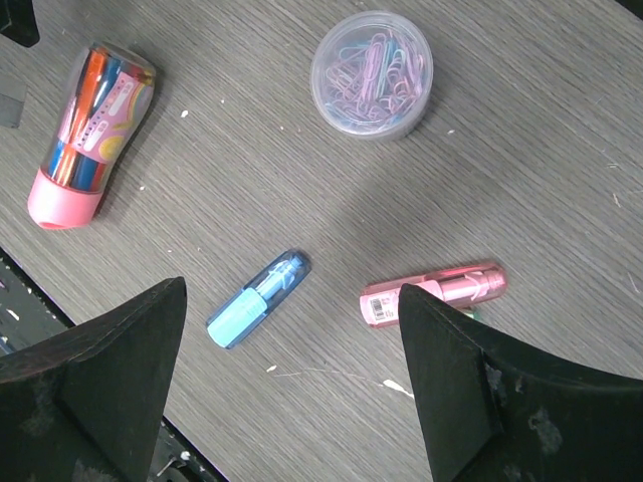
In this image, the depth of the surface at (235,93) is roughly 28.3 centimeters.
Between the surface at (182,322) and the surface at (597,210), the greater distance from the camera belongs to the surface at (597,210).
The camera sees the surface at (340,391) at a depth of 29.5 centimeters.
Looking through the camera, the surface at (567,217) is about 25.1 centimeters away.
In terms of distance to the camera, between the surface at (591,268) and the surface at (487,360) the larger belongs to the surface at (591,268).
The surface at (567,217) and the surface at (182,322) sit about 21.8 centimeters from each other.
